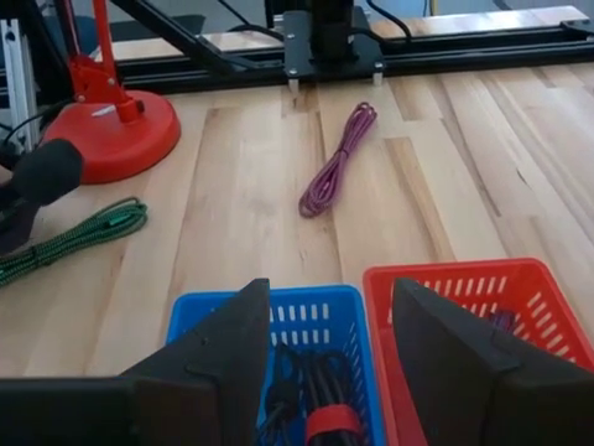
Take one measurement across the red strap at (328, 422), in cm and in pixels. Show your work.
True size: about 2.7 cm
Edges: (306, 426), (358, 418)
Size in the image = sqrt((358 - 306)^2 + (426 - 418)^2) = 53 px
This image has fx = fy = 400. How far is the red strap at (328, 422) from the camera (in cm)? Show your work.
Depth = focal length * true size / size in the image = 400 * 2.7 / 53 = 20.4 cm
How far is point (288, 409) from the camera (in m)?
0.212
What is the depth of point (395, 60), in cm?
51.7
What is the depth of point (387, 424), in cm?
19.2
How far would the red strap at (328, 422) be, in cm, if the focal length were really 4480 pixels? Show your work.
Depth = focal length * true size / size in the image = 4480 * 2.7 / 53 = 228.2 cm
